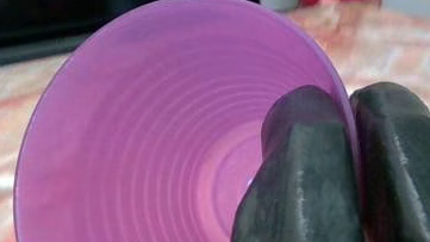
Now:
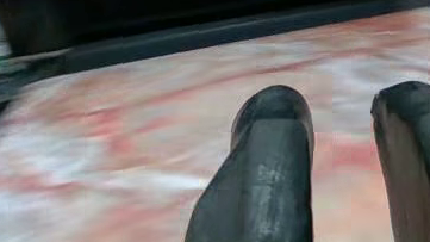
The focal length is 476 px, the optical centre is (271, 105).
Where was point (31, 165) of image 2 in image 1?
out of view
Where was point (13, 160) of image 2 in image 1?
out of view
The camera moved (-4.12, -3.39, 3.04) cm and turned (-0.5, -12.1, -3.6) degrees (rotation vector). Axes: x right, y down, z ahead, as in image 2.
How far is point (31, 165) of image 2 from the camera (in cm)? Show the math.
In image 1: out of view, so can't triangulate
Depth ≈ 45.6 cm
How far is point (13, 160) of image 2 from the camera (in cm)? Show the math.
In image 1: out of view, so can't triangulate
Depth ≈ 47.2 cm
